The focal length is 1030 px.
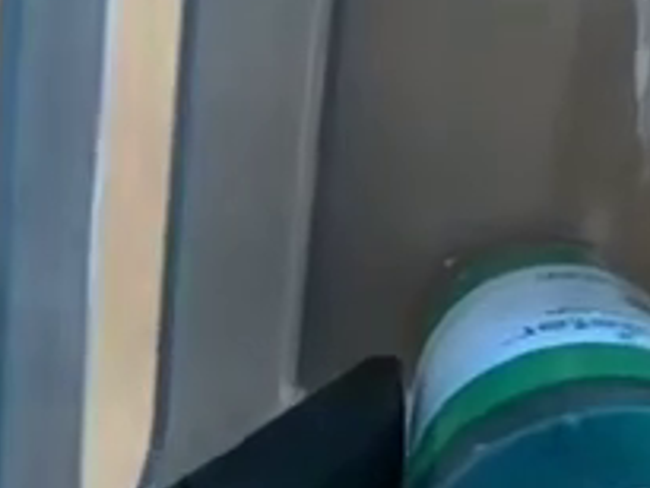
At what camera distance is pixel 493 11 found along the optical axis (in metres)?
0.137

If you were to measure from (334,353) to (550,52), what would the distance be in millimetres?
52

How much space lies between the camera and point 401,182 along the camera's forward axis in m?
0.142

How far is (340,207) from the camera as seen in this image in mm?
143

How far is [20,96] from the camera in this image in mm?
145

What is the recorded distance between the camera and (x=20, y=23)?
14.4cm

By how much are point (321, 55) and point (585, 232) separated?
4.4 cm

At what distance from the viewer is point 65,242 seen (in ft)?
0.487

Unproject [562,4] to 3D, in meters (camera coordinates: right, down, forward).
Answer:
(0.032, -0.032, 0.135)

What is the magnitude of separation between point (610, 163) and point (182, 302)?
2.46 inches

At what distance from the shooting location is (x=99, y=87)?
0.473ft

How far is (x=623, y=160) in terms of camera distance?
0.138 metres

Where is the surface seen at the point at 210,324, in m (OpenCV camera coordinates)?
(-0.015, 0.011, 0.149)

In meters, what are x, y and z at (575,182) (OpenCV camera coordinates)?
(0.035, -0.009, 0.139)

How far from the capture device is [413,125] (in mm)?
140
